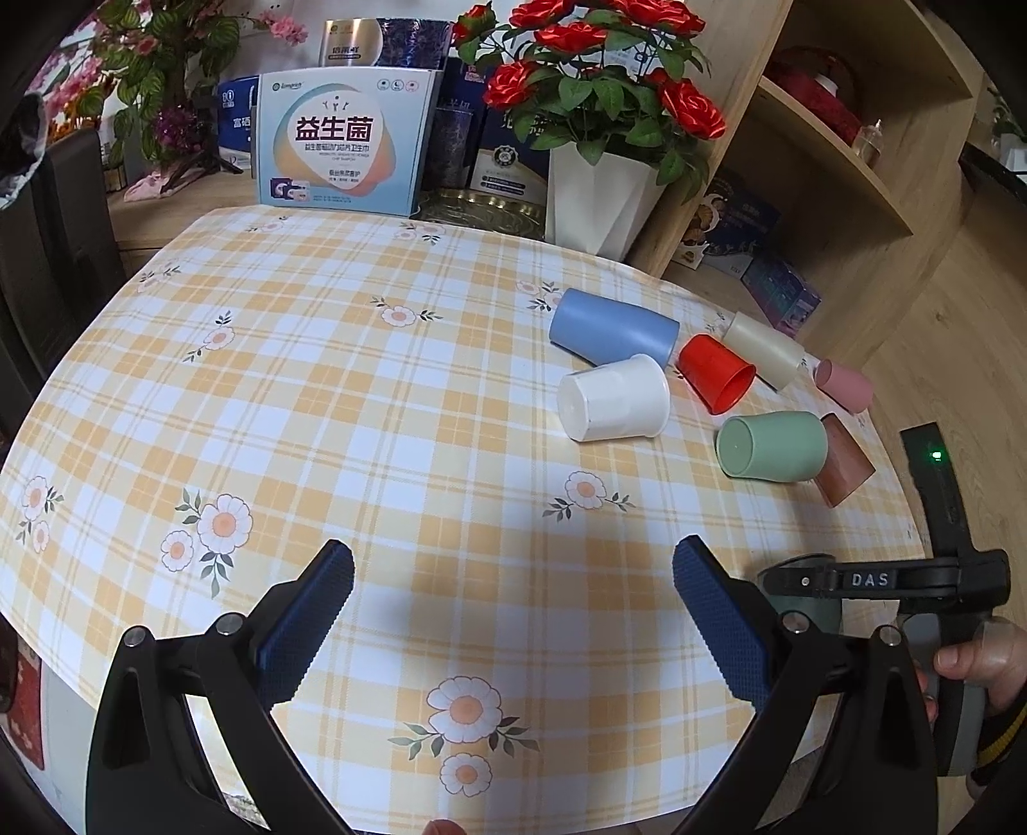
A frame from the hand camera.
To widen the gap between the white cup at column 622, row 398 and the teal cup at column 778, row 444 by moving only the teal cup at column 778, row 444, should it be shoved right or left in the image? right
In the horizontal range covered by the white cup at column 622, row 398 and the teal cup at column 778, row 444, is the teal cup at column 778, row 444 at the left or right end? right
